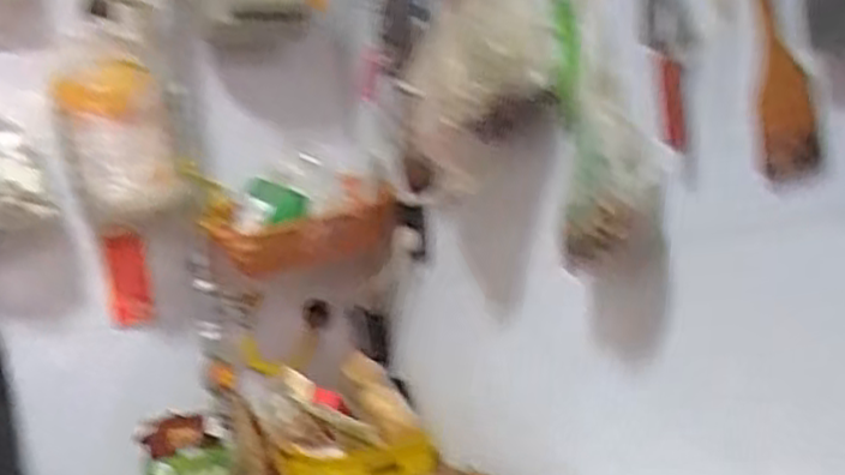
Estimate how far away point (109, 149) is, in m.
1.367
